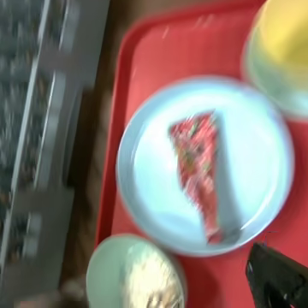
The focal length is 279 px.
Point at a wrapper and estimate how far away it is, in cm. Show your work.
Location: (198, 167)
Endpoints: (190, 117), (211, 242)
Size in pixels = √((211 - 190)² + (242 - 117)²) = 127 px
Physical size ≈ 13.8 cm
Distance from the camera = focal length · physical size / size in pixels = 279 · 13.8 / 127 = 30.3 cm
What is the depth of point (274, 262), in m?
0.079
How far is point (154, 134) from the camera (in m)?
0.340
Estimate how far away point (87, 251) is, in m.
0.392
